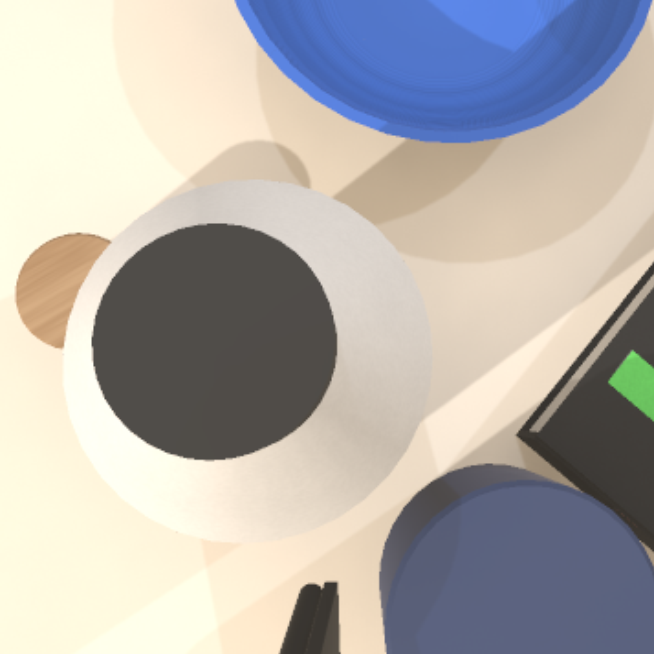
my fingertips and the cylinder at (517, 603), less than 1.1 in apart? No.
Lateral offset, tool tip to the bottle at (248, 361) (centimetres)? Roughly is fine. It's 4 cm left.
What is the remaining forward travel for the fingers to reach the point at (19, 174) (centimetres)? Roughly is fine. 13 cm along the approach axis.
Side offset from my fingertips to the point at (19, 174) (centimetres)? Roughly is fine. Looks like 13 cm left.
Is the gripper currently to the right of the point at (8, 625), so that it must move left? Yes.
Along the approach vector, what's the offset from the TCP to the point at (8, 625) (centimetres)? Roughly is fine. 10 cm ahead.
